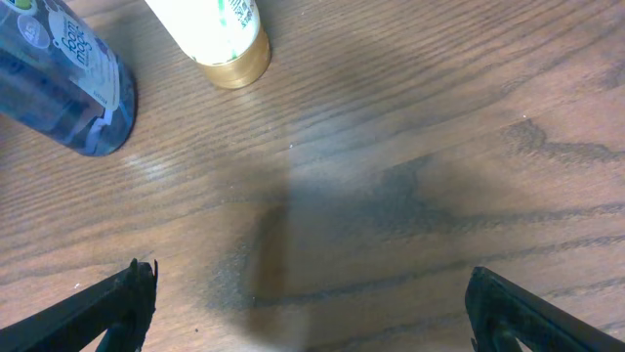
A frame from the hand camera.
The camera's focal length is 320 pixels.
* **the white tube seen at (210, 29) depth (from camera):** 0.153 metres.
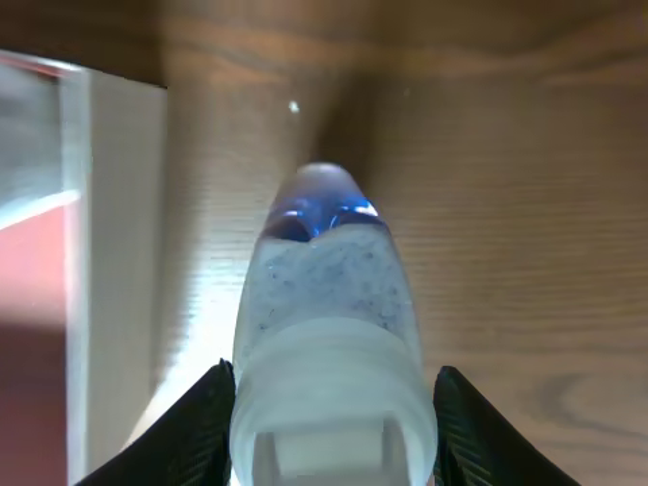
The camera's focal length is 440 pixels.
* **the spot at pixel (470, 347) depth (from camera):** 0.276 metres.
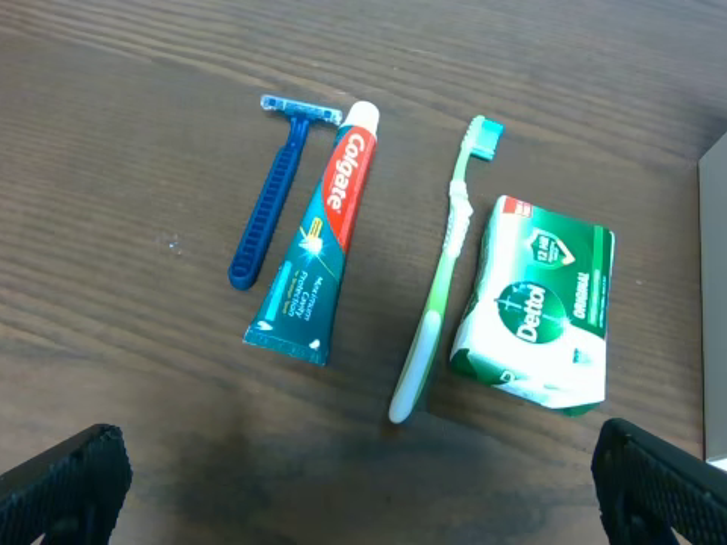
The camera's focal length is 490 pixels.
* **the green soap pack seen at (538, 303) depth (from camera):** 0.197 metres.
